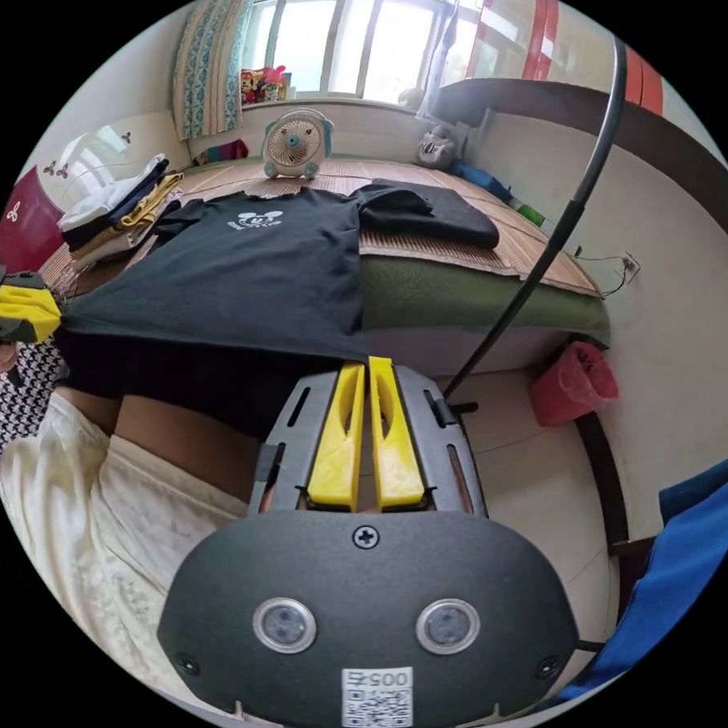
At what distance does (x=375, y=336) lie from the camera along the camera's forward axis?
676mm

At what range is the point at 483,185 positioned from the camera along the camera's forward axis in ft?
3.958

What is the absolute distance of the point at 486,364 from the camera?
992mm

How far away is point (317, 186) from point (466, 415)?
1.179 m

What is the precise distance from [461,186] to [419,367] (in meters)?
1.267

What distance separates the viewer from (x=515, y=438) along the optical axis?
0.892 metres

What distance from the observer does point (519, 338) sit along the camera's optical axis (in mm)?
849

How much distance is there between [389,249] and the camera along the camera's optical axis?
0.488 metres

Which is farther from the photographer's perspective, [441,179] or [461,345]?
[441,179]

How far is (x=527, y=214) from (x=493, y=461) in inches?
62.22

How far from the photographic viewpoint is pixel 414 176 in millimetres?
1124

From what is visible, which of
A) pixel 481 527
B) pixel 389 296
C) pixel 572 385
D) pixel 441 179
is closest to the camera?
pixel 481 527

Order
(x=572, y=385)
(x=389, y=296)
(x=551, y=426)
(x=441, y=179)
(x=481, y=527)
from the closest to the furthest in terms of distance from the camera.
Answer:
1. (x=481, y=527)
2. (x=389, y=296)
3. (x=572, y=385)
4. (x=551, y=426)
5. (x=441, y=179)

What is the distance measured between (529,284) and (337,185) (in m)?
0.875

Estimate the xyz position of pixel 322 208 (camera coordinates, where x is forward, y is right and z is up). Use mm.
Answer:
(578, -127, 458)

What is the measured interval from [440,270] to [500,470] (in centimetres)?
84.9

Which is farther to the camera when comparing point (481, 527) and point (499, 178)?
point (499, 178)

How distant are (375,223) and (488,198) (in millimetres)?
1133

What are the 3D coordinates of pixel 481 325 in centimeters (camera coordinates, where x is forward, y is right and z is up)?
(58.1, 32.9, 10.8)

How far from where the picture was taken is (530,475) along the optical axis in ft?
2.597

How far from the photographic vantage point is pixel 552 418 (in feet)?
2.841

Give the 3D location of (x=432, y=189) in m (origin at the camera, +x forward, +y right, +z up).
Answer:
(0.689, 0.250, 0.664)

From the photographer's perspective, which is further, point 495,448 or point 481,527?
point 495,448
